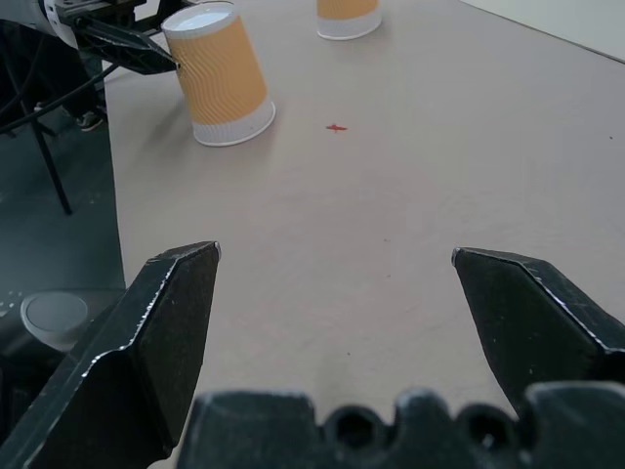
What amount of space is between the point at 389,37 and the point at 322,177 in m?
0.218

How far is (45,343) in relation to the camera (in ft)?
1.163

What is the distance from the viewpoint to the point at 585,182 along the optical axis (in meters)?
0.221

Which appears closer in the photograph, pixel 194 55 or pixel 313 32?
pixel 194 55

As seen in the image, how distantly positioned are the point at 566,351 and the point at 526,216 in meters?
0.170

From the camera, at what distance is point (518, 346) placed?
76 millimetres

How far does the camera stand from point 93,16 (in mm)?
286

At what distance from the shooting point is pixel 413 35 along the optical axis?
1.259ft

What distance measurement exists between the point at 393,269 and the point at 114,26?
273 mm

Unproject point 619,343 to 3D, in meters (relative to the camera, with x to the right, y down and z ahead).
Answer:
(0.048, 0.017, 0.058)

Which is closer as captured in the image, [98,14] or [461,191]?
[461,191]

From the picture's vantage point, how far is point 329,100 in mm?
326

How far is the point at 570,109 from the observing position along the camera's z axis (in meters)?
0.267

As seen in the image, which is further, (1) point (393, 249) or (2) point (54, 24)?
(2) point (54, 24)

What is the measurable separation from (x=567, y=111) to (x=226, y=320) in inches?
10.55

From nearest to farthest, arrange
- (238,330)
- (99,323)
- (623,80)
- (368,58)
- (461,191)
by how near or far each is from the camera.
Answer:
(99,323)
(238,330)
(461,191)
(623,80)
(368,58)

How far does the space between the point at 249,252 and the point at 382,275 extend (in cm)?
7.8

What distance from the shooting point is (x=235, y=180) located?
0.274 m

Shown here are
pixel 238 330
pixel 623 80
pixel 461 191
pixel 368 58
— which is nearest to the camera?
pixel 238 330

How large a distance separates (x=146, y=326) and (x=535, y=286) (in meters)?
0.068

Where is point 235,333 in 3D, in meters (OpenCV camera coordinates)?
(-0.037, 0.052, 0.193)

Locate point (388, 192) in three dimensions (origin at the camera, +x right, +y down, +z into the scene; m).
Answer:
(0.050, -0.024, 0.241)

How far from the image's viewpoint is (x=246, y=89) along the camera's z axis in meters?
0.287
